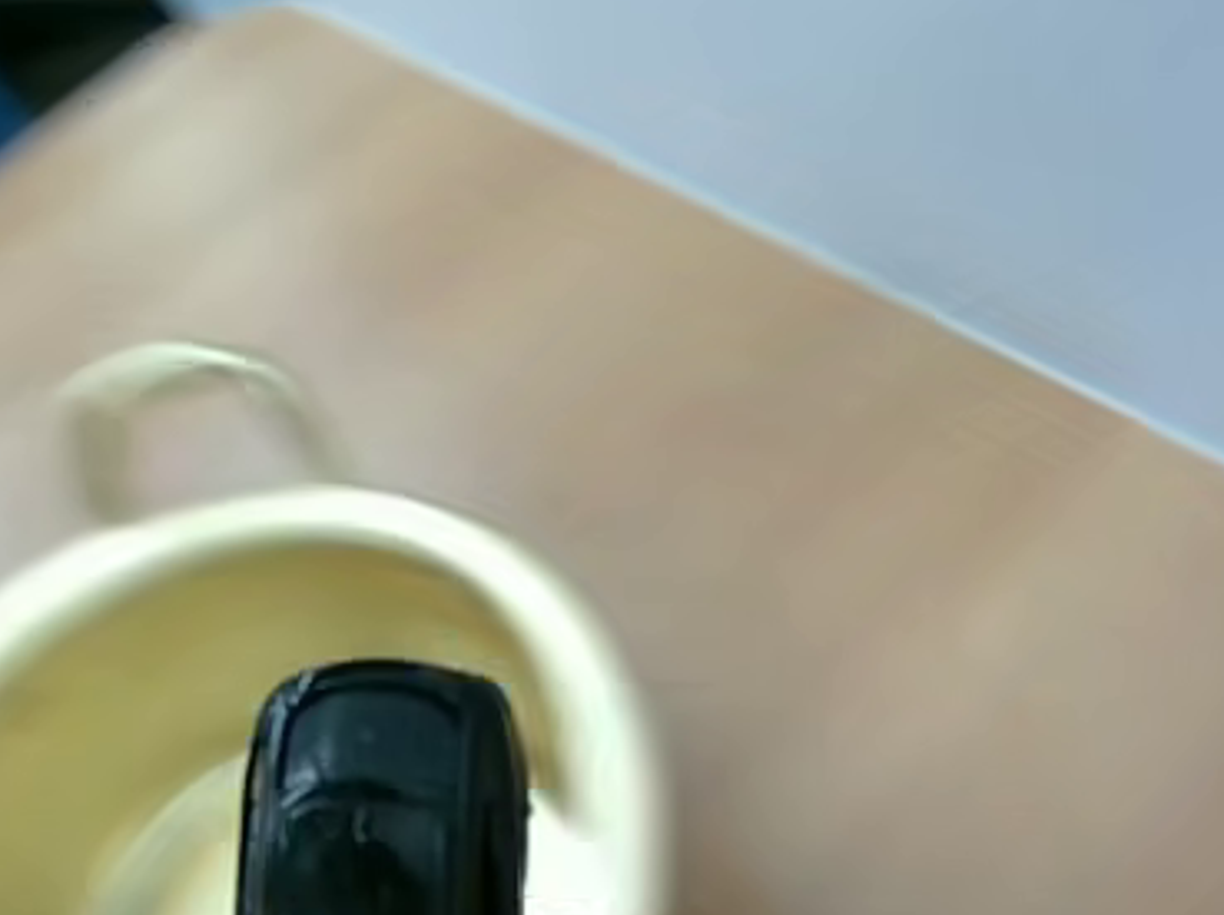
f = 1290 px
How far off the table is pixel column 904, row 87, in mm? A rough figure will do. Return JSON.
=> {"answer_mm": 67}
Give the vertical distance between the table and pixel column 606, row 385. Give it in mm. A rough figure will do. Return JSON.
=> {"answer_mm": 0}
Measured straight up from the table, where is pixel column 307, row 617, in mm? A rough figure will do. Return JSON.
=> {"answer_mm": 59}
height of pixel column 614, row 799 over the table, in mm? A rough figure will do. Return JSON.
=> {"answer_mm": 74}
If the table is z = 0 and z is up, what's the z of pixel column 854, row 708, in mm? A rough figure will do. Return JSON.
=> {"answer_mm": 0}
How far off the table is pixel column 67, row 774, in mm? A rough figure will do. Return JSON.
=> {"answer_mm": 53}
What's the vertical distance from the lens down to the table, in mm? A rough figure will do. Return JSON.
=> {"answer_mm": 247}
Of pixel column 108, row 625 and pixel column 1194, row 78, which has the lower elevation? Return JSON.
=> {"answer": "pixel column 108, row 625"}
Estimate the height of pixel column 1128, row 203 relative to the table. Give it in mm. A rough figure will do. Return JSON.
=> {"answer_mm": 60}
